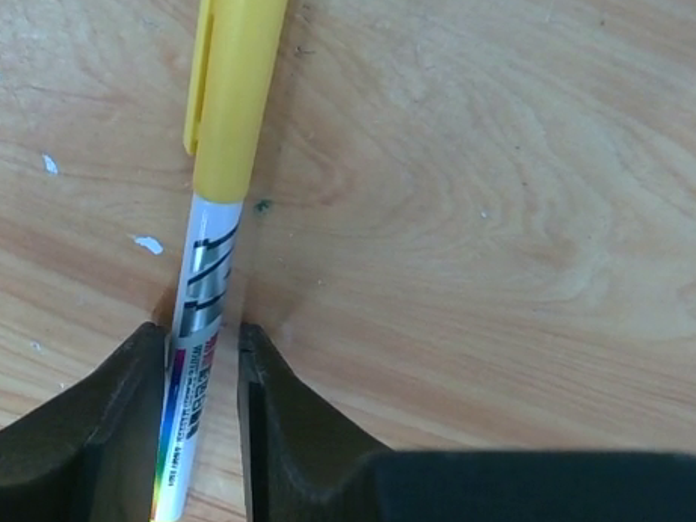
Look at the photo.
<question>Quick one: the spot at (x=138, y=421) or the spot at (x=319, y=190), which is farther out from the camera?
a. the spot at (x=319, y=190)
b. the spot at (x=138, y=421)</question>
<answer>a.</answer>
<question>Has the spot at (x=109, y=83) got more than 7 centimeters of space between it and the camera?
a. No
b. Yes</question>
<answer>b.</answer>
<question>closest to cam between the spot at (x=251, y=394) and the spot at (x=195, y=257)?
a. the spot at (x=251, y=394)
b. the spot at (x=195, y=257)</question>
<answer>a.</answer>
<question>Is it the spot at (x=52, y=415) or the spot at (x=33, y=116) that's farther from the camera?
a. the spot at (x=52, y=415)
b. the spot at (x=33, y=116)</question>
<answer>b.</answer>
